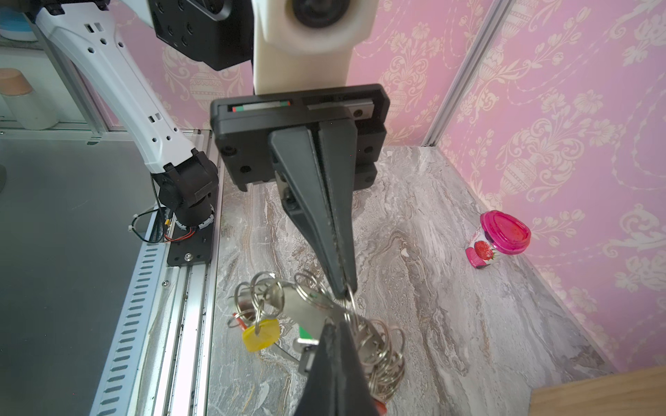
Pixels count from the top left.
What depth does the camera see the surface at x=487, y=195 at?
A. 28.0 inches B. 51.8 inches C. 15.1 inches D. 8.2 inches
A
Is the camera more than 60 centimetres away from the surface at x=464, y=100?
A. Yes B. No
A
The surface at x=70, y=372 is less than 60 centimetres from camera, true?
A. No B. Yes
B
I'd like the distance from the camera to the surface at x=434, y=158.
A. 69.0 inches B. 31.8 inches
B
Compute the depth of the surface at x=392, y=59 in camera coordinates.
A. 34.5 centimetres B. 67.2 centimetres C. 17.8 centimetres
B
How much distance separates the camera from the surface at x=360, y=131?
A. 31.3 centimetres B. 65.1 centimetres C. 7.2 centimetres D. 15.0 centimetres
D
